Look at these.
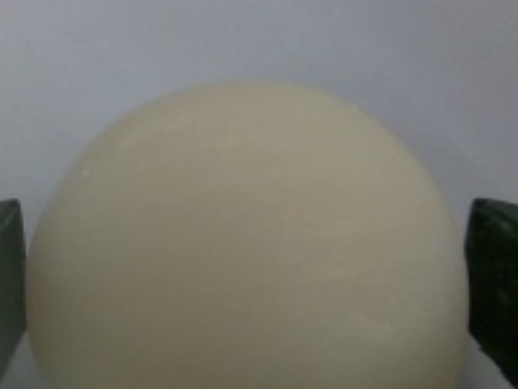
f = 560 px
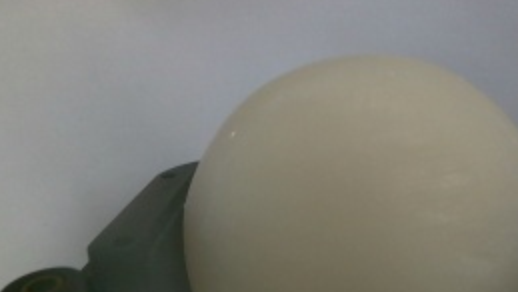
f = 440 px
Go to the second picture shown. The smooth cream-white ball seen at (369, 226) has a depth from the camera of 5.9 cm.
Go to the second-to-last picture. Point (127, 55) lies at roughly 11.7 cm from the camera.
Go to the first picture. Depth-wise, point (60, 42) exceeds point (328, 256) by 4.6 cm.
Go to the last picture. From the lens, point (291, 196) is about 6.2 cm away.
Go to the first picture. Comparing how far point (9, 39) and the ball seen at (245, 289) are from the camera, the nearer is the ball seen at (245, 289).
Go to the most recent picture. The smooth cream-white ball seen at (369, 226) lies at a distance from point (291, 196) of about 1.2 cm.
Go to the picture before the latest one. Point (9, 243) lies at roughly 8.2 cm from the camera.
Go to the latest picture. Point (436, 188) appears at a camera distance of 5.8 cm.
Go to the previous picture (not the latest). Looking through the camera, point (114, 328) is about 7.0 cm away.
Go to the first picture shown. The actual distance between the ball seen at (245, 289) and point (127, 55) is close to 6.9 cm.
